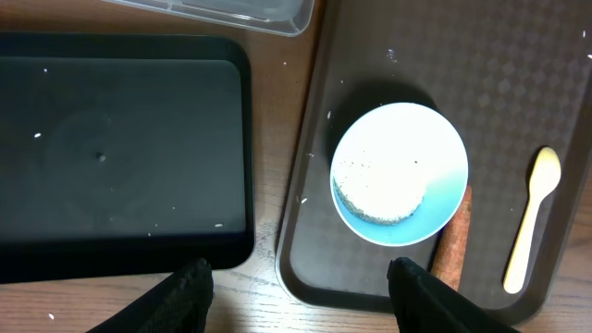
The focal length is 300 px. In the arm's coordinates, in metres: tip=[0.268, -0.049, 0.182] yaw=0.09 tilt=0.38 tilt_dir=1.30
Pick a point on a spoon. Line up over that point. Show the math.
Spoon: pixel (546, 175)
Where the gripper would land: (268, 181)
Offset right in the picture ≈ 0.289 m
Offset up in the picture ≈ 0.004 m
Picture right, in the arm's axes = (cos(yaw), sin(yaw)) = (cos(0.09), sin(0.09)) = (0.996, 0.090)
Picture up, in the arm's axes = (-sin(yaw), cos(yaw)) = (-0.090, 0.996)
Move = offset right × picture right + offset up × picture up = 0.289 × (0.996, 0.090) + 0.004 × (-0.090, 0.996) = (0.287, 0.030) m
New position = tip + move = (0.268, -0.049) + (0.287, 0.030) = (0.555, -0.019) m
Distance to move = √(0.287² + 0.030²) = 0.289 m
Already lined up (within 0.02 m)? 0.289 ≥ 0.02, so no
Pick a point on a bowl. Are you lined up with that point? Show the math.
Bowl: pixel (401, 138)
Where the gripper would land: (268, 181)
Offset right in the picture ≈ 0.124 m
Offset up in the picture ≈ 0.041 m
Picture right, in the arm's axes = (cos(yaw), sin(yaw)) = (cos(0.09), sin(0.09)) = (0.996, 0.090)
Picture up, in the arm's axes = (-sin(yaw), cos(yaw)) = (-0.090, 0.996)
Move = offset right × picture right + offset up × picture up = 0.124 × (0.996, 0.090) + 0.041 × (-0.090, 0.996) = (0.120, 0.052) m
New position = tip + move = (0.268, -0.049) + (0.120, 0.052) = (0.388, 0.003) m
Distance to move = √(0.120² + 0.052²) = 0.131 m
Lined up (within 0.02 m)? 0.131 ≥ 0.02, so no
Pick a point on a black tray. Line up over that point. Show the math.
Black tray: pixel (136, 100)
Where the gripper would land: (268, 181)
Offset right in the picture ≈ -0.114 m
Offset up in the picture ≈ 0.073 m
Picture right, in the arm's axes = (cos(yaw), sin(yaw)) = (cos(0.09), sin(0.09)) = (0.996, 0.090)
Picture up, in the arm's axes = (-sin(yaw), cos(yaw)) = (-0.090, 0.996)
Move = offset right × picture right + offset up × picture up = -0.114 × (0.996, 0.090) + 0.073 × (-0.090, 0.996) = (-0.120, 0.062) m
New position = tip + move = (0.268, -0.049) + (-0.120, 0.062) = (0.148, 0.013) m
Distance to move = √((-0.120)² + 0.062²) = 0.135 m
Already lined up (within 0.02 m)? 0.135 ≥ 0.02, so no
